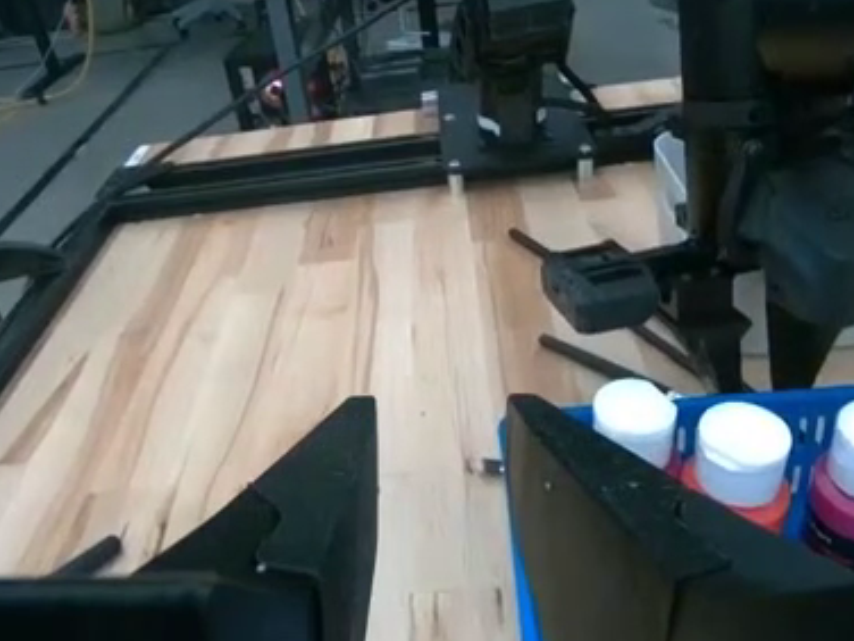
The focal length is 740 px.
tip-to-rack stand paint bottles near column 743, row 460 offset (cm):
right: 10.0, down: 6.8 and forward: 9.9
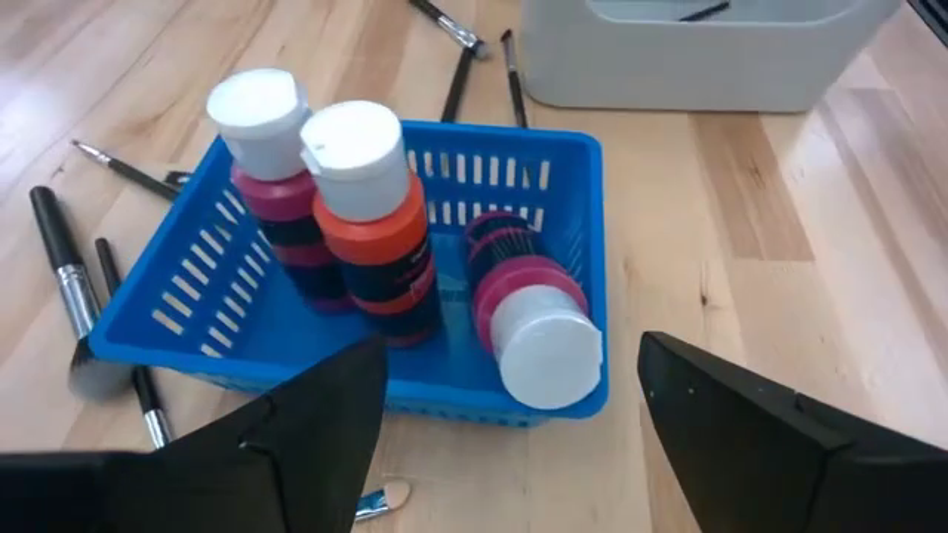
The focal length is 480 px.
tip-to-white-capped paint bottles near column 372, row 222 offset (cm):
left: 4.1, up: 2.1 and forward: 3.9
